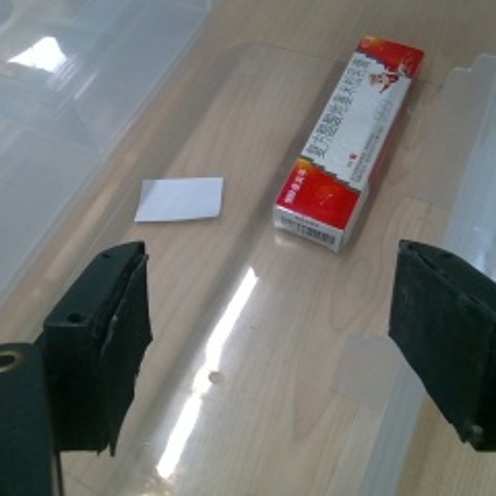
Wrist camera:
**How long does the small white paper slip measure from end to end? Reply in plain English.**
My estimate is 0.052 m.

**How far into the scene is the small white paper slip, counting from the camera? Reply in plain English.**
That's 0.275 m.

